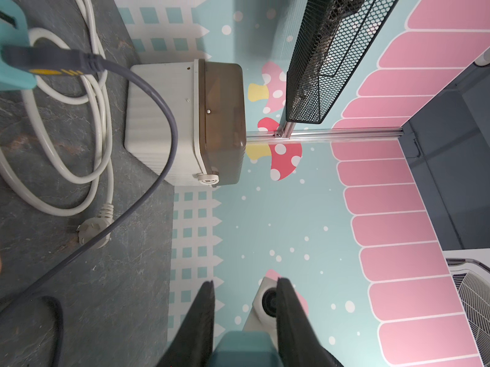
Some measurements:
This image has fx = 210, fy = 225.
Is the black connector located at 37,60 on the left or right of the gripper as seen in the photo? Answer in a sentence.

I'd say left.

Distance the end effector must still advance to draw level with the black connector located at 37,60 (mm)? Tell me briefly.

49 mm or so.

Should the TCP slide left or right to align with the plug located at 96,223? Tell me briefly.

Hmm, left.

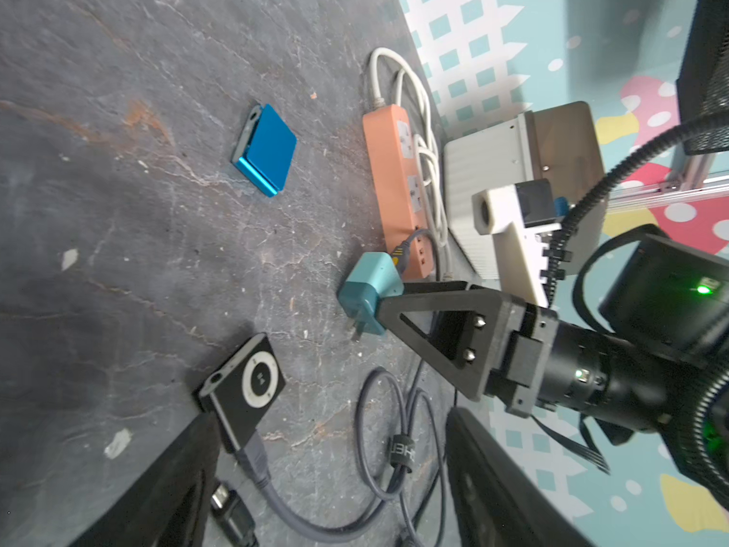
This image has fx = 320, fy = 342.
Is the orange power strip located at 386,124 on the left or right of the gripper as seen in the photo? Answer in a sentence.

I'd say right.

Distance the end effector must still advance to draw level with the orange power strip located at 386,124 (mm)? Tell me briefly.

250 mm or so.

